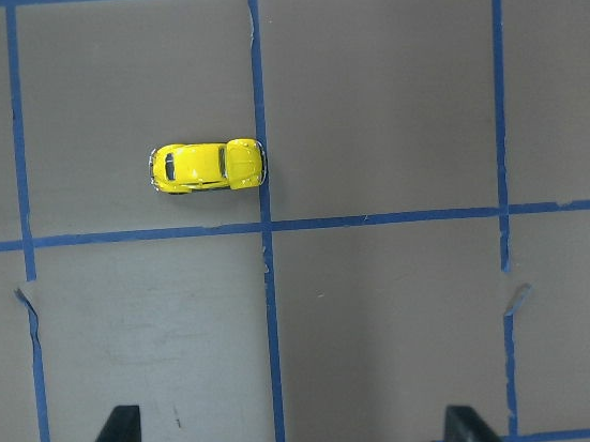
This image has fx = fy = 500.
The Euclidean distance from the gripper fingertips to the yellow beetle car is 33 centimeters.
